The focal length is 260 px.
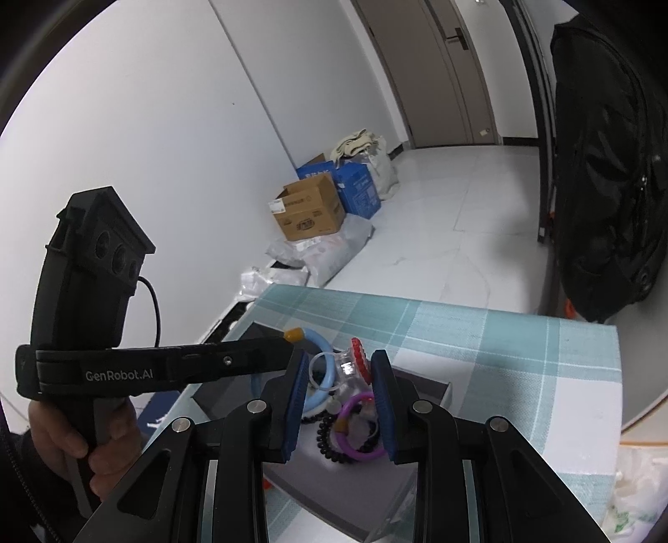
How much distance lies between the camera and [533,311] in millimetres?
602

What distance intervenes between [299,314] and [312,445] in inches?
6.45

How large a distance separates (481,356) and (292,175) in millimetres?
1262

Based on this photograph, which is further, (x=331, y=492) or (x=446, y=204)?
(x=446, y=204)

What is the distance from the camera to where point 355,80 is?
1.483 meters

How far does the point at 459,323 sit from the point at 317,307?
6.51 inches

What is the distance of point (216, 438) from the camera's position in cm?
6.6

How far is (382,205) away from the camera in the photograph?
141.0cm

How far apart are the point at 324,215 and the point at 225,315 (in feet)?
1.974

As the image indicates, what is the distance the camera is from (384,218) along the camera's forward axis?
1.297 m

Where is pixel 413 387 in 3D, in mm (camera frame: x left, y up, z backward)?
(-28, -37, -91)

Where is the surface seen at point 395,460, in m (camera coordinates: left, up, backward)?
(-0.017, -0.052, -0.065)

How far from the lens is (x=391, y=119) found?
1942 millimetres

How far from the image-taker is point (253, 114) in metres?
0.948

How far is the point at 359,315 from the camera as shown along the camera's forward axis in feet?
0.900

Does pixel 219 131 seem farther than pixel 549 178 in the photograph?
Yes

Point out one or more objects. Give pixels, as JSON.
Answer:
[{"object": "purple bracelet", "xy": [358, 430]}]

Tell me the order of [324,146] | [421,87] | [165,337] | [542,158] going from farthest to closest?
1. [421,87]
2. [324,146]
3. [165,337]
4. [542,158]
